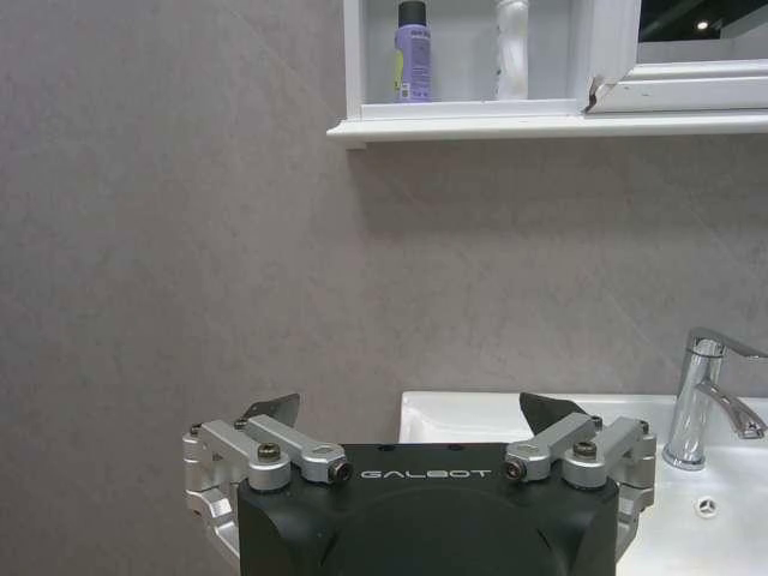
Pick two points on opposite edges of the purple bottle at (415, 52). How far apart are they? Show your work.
Real size ≈ 4.1 cm
Opposite edges: (396, 52), (430, 52)
Size in pixels = 430 − 396 = 34 px
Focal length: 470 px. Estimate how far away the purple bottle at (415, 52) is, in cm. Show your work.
Distance from the camera = focal length × real size / size in pixels = 470 × 4.1 / 34 = 56.7 cm
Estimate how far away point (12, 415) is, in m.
0.82
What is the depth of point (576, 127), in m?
0.53
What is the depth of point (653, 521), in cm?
61.0
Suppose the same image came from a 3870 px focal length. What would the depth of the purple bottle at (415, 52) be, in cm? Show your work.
Distance from the camera = focal length × real size / size in pixels = 3870 × 4.1 / 34 = 466.7 cm
